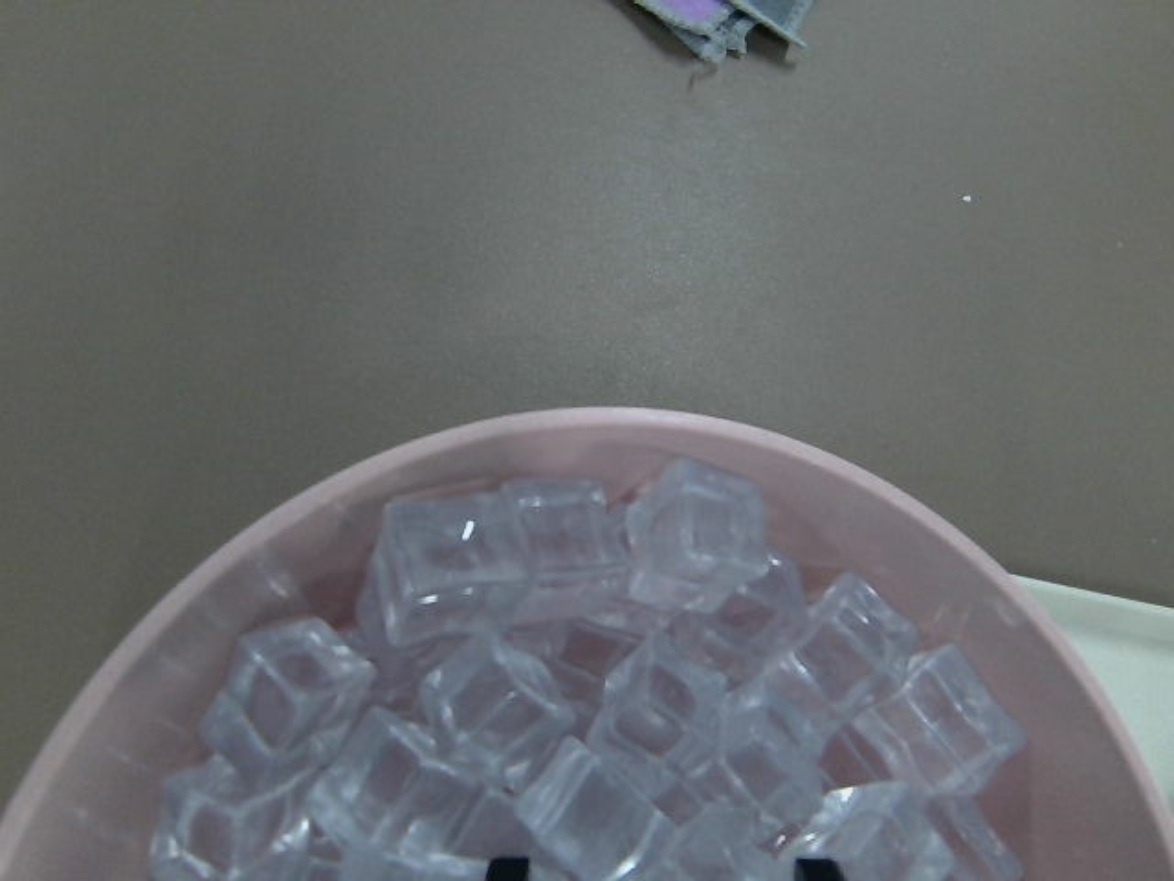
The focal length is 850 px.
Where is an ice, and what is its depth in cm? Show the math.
Pixel: (694, 527)
Opposite edges: (630, 538), (762, 531)
Span in pixels = sqrt((762 - 630)^2 + (538 - 531)^2) = 132 px
Real span: about 2.6 cm
Distance = focal length * real span / span in pixels = 850 * 2.6 / 132 = 16.7 cm
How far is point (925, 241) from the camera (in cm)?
30.6
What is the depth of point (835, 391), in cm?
28.2
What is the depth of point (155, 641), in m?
0.132
